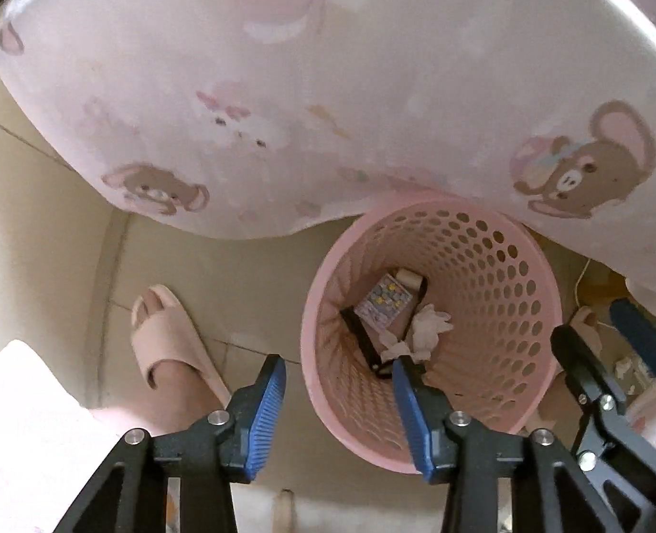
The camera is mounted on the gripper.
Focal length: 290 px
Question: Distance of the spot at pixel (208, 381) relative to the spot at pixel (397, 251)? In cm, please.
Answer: 32.4 cm

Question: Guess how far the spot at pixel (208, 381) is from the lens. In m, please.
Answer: 0.383 m

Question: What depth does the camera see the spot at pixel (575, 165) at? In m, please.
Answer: 0.071 m

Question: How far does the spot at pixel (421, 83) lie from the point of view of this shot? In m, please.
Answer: 0.068 m

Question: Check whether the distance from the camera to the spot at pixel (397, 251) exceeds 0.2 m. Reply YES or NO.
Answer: YES

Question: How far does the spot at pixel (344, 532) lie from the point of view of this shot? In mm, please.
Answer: 371 mm

